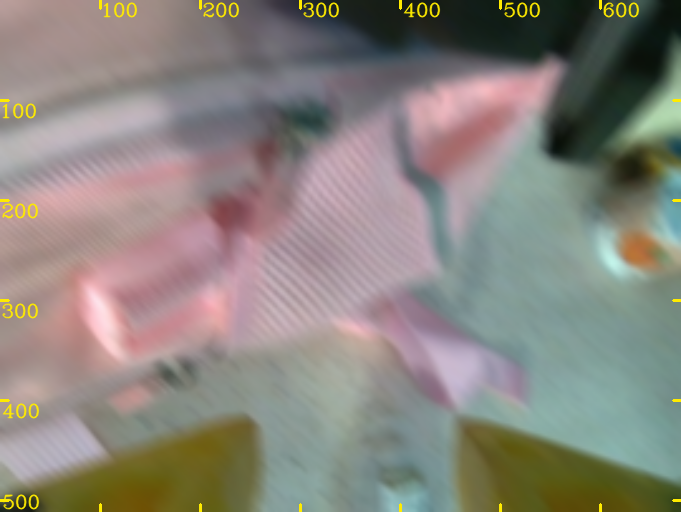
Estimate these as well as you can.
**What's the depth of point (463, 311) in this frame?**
32.6 centimetres

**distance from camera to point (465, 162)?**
19.8 centimetres

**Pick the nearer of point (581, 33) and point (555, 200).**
point (581, 33)

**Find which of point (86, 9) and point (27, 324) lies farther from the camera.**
point (27, 324)

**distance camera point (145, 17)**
9.1 centimetres

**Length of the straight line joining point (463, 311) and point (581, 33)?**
26.8 centimetres

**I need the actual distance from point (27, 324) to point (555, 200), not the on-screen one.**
39.0 centimetres

